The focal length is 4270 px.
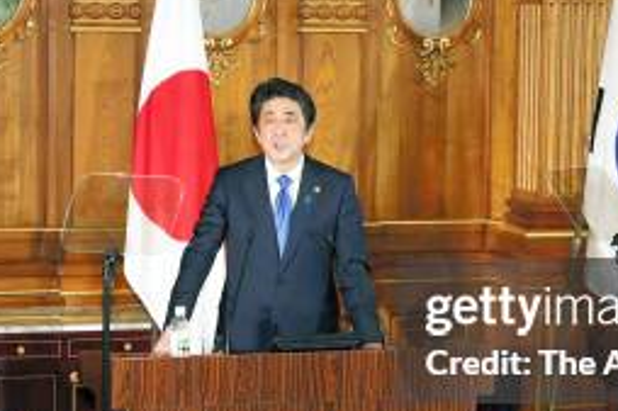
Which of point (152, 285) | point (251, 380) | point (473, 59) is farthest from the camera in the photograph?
point (473, 59)

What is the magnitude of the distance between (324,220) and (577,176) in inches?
214

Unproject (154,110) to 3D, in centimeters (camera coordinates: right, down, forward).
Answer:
(-58, -36, 1605)

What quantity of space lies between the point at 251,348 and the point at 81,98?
14.8 ft

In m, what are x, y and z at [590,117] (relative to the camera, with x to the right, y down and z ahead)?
(1.23, -0.38, 18.68)

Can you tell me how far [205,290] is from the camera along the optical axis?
16.1m

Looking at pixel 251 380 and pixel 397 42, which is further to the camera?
pixel 397 42

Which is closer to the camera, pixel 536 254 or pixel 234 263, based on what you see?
pixel 234 263

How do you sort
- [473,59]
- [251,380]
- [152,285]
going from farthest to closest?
1. [473,59]
2. [152,285]
3. [251,380]

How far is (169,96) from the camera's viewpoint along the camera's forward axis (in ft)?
52.7

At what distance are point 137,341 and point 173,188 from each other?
1509mm

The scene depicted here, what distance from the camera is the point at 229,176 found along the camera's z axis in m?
13.3

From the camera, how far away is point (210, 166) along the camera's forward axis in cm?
1595

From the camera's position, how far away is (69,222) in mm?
17789

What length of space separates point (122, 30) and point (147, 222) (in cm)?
185

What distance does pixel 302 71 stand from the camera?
18277 millimetres

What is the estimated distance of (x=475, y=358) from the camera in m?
12.6

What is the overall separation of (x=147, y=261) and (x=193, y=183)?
345 mm

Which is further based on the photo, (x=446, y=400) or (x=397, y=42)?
(x=397, y=42)

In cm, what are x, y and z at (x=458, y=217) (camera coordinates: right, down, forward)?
(66, 5, 1892)

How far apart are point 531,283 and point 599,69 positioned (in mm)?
976

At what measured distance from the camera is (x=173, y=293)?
1294 cm

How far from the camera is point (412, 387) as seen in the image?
12252 mm
